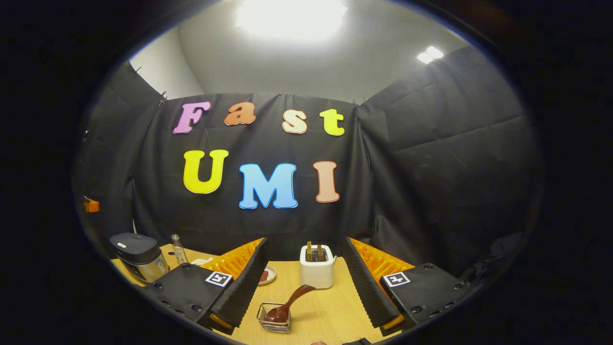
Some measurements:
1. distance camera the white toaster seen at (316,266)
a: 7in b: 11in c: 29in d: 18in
d
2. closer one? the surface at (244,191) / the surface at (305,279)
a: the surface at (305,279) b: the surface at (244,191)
a
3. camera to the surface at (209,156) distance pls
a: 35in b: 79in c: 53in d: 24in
a
